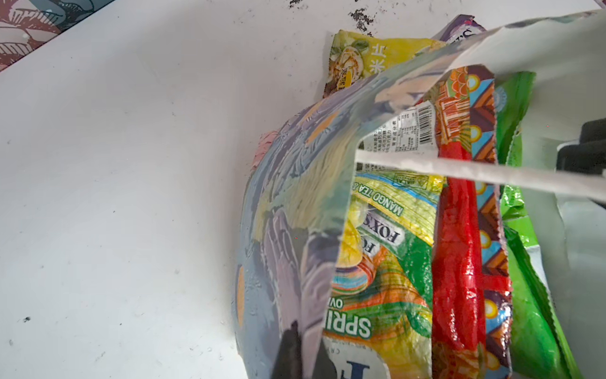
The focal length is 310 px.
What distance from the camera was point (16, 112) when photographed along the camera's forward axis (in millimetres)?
366

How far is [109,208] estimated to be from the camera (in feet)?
1.168

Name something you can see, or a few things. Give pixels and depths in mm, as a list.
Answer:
- red packet (460,269): 180 mm

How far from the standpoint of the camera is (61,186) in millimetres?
357

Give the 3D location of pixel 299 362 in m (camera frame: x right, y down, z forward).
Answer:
(-0.001, 0.039, 0.081)

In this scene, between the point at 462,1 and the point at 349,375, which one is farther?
the point at 462,1

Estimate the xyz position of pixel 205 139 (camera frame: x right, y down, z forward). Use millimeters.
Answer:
(-116, -57, 372)

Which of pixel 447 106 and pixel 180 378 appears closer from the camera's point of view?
pixel 447 106

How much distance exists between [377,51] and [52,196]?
1.310 ft

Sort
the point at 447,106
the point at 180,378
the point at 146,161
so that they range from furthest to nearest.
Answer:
the point at 146,161 > the point at 180,378 > the point at 447,106

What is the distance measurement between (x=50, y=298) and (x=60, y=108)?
0.201 meters

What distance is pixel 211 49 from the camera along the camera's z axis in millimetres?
388

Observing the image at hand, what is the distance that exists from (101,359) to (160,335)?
0.200ft

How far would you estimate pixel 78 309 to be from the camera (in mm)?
341

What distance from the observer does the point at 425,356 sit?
0.181 metres

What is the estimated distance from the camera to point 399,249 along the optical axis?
0.192m

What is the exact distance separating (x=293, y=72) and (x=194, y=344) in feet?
1.011

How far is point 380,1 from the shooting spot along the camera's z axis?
16.08 inches
